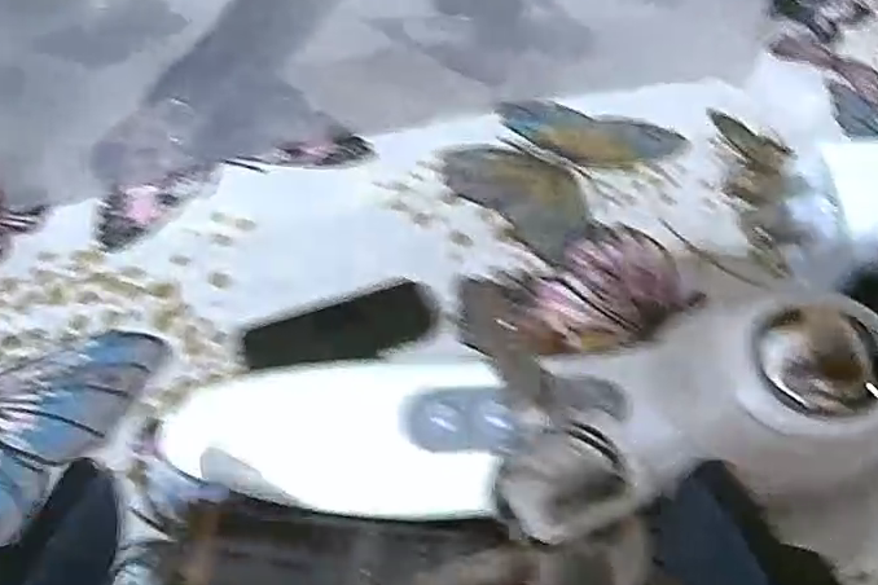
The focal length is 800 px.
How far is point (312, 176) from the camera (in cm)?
21.6
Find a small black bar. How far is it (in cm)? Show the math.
Position in the image: (337, 321)
Edge pixels: (243, 363), (436, 303)
Apparent size = sqrt((436 - 243)^2 + (363 - 303)^2) = 202 px
Actual size: about 4.7 cm
Distance = focal length * actual size / apparent size = 800 * 4.7 / 202 = 18.6 cm
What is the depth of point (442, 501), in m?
0.138
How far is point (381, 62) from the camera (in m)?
0.216
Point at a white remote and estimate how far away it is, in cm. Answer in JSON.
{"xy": [343, 457], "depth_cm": 14.2}
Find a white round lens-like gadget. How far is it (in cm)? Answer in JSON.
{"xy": [822, 386], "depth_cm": 13.4}
